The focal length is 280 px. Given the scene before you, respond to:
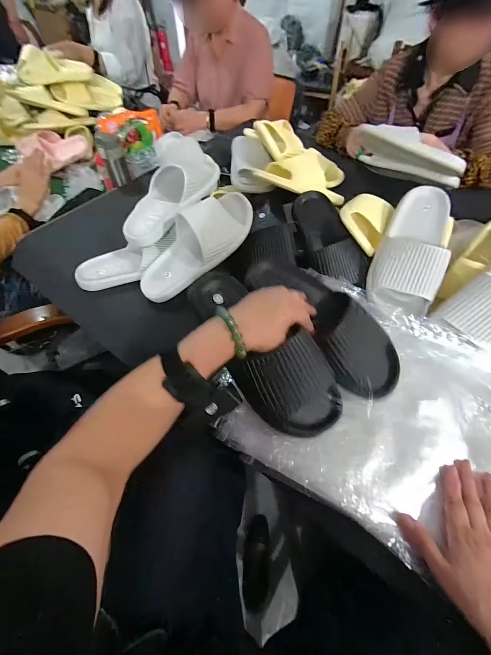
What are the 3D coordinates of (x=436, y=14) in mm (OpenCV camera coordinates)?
(476, -779, 700)

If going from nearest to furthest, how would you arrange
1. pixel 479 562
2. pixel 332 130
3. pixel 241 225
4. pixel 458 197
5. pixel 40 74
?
pixel 479 562 → pixel 241 225 → pixel 458 197 → pixel 332 130 → pixel 40 74

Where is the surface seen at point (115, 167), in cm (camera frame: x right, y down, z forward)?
(-37.5, -46.2, 81.2)

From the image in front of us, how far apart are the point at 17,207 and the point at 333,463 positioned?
3.532ft

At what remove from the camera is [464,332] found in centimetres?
42.7

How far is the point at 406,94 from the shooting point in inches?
33.57

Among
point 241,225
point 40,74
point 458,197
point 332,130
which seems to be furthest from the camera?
point 40,74

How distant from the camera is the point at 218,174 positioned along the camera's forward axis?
2.035 ft

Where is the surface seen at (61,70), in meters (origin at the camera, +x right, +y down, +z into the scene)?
(-0.693, -0.969, 1.064)

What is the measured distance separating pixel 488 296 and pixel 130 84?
1850 millimetres

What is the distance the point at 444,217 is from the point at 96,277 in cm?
68.5

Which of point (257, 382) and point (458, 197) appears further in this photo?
point (458, 197)

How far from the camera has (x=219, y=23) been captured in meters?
1.075

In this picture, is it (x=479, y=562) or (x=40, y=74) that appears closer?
(x=479, y=562)

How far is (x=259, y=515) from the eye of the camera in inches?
37.76

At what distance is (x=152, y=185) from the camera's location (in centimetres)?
58.6

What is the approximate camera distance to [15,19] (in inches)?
66.58

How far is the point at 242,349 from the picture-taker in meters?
0.296

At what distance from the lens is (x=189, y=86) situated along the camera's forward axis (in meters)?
1.307

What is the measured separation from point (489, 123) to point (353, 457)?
103.4cm

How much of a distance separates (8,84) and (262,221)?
1320 millimetres

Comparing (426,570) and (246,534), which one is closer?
(426,570)
